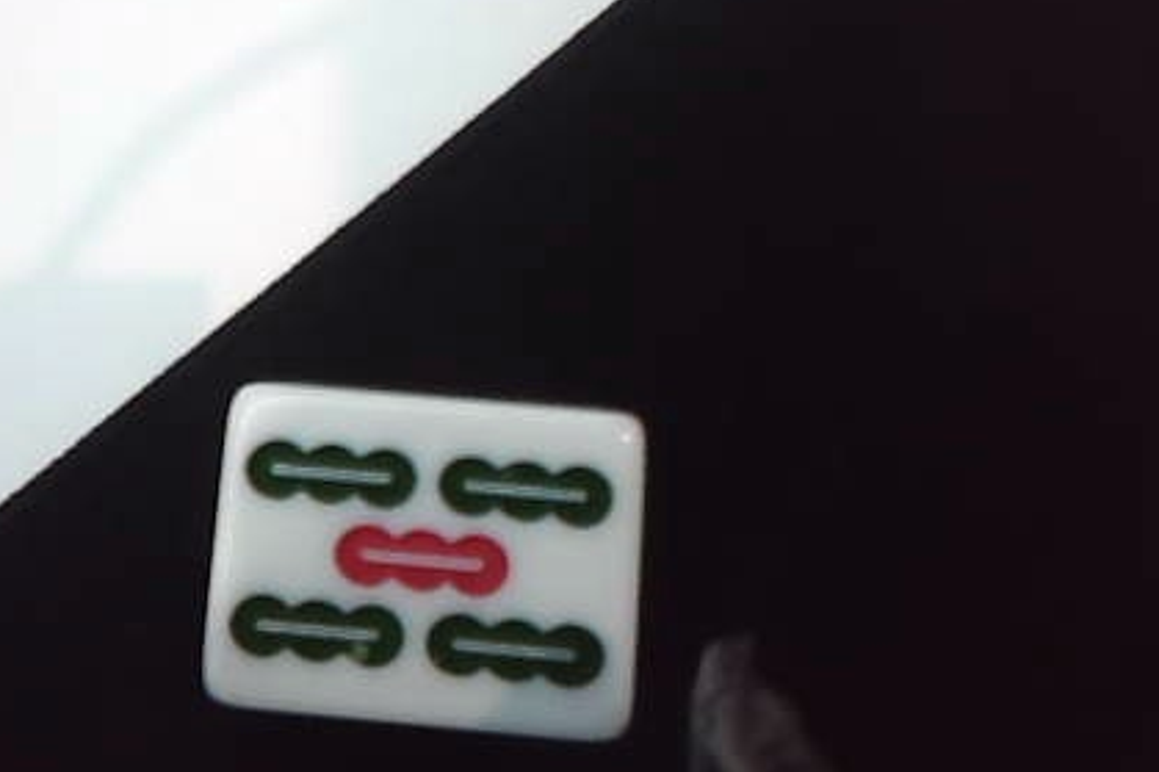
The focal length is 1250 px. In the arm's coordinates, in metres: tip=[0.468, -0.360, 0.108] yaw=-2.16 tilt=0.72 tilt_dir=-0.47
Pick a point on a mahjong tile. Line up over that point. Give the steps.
Mahjong tile: pixel (427, 563)
Going straight down, the gripper lands at: (375, 645)
Error right in the image ≈ 0.005 m
Error up in the image ≈ 0.008 m
Image right, in the arm's axes = (cos(yaw), sin(yaw)) = (cos(-2.16), sin(-2.16)) = (-0.556, -0.831)
Image up, in the arm's axes = (-sin(yaw), cos(yaw)) = (0.831, -0.556)
Move = error right * image right + error up * image up = 0.005 * (-0.556, -0.831) + 0.008 * (0.831, -0.556) = (0.004, -0.009) m
New position = tip + move = (0.468, -0.360) + (0.004, -0.009) = (0.472, -0.369) m
Distance to move = sqrt(0.004^2 + (-0.009)^2) = 0.010 m
Lined up before moving (within 0.02 m)? 0.010 < 0.02, so yes
